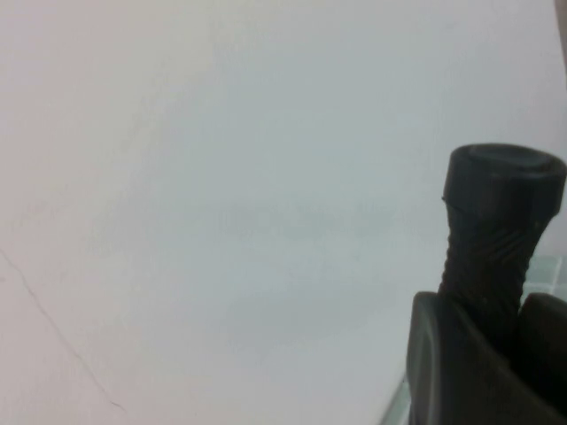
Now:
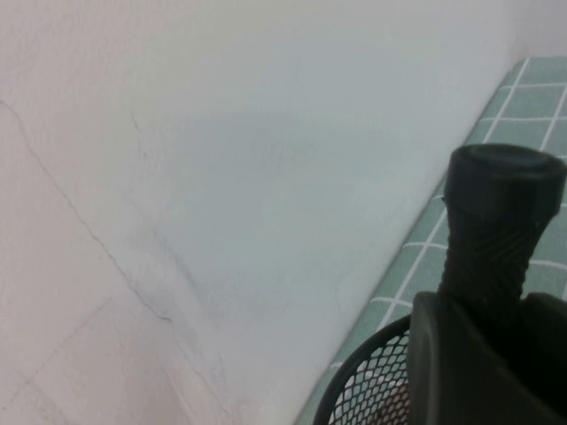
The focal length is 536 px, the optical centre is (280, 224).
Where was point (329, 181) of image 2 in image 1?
[315, 374]
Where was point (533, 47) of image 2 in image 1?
hidden
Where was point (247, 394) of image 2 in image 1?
out of view
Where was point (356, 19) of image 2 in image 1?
[333, 256]
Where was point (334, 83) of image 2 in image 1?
[318, 304]
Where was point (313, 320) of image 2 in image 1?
out of view
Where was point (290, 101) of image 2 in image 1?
[286, 327]
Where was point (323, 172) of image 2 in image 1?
[311, 369]
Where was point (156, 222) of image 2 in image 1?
out of view
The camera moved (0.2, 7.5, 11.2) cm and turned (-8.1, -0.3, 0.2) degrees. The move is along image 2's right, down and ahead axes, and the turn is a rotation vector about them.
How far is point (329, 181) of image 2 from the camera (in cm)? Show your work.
Same point in image 1: (315, 374)
Lens distortion: small
Corrected for the turn = (315, 374) rotated by (8.1, 0.3, -0.2) degrees = (317, 295)
Parallax in y = 295 - 181 = 114 px
Pixels from centre = 295 - 224 = 71 px
Depth = (focal length · move down - pixels from centre · move ahead) / parallax = (536 · 7.5 - 71 · 11.2) / 114 = (4020 - 795.2) / 114 = 3224.8 / 114 = 28.3 cm
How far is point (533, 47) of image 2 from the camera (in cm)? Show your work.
Same point in image 1: hidden, so can't triangulate
Estimated depth ≈ 46.7 cm
